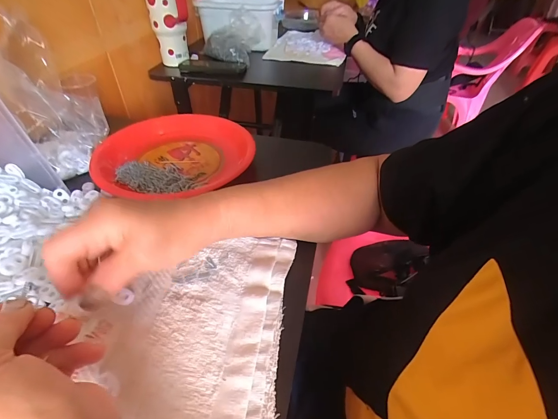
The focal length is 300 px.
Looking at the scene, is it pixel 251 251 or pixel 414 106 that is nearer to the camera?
pixel 251 251

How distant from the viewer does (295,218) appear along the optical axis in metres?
0.303

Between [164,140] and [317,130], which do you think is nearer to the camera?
[164,140]

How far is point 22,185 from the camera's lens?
354 millimetres

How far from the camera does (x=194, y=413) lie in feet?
0.703

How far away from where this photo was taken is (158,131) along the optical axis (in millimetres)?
501

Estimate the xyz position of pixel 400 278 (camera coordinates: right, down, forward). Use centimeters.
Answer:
(35.2, 20.1, 87.8)

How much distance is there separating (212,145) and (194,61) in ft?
1.465

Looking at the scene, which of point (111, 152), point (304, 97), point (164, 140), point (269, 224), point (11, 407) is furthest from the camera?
point (304, 97)

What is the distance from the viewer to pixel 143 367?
237 mm

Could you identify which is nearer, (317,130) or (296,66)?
(296,66)

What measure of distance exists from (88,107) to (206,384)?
0.429 metres

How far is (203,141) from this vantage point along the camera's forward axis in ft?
1.670

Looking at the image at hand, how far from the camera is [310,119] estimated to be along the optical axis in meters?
0.926

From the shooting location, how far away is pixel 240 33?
2.813 ft

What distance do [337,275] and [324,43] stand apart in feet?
2.395

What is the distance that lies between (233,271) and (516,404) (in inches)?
9.04

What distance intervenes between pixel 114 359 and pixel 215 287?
3.84 inches

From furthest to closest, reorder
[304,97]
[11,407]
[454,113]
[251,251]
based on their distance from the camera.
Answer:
[454,113] > [304,97] > [251,251] > [11,407]

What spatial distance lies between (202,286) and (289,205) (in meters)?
0.116

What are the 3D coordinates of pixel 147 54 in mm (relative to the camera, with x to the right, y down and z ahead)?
(-344, -404, 791)

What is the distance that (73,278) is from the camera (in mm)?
226

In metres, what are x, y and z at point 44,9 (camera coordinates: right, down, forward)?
(-0.415, -0.354, 0.540)
